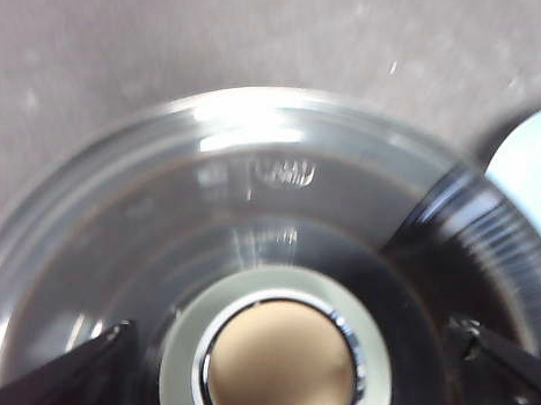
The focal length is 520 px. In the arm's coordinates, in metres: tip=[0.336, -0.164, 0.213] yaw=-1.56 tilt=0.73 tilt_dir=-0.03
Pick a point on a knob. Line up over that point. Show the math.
Knob: pixel (279, 383)
Spot straight below the gripper: (291, 341)
Gap right in the image ≈ -0.003 m
Gap up in the image ≈ -0.011 m
Image right, in the arm's axes = (cos(yaw), sin(yaw)) = (cos(-1.56), sin(-1.56)) = (0.011, -1.000)
Image up, in the arm's axes = (-sin(yaw), cos(yaw)) = (1.000, 0.011)
Move = gap right × image right + gap up × image up = -0.003 × (0.011, -1.000) + (-0.011) × (1.000, 0.011) = (-0.011, 0.003) m
Goal = tip + move = (0.336, -0.164) + (-0.011, 0.003) = (0.325, -0.161) m
Distance to move = √((-0.011)² + 0.003²) = 0.011 m
Already lined up (within 0.02 m)? 0.011 < 0.02, so yes
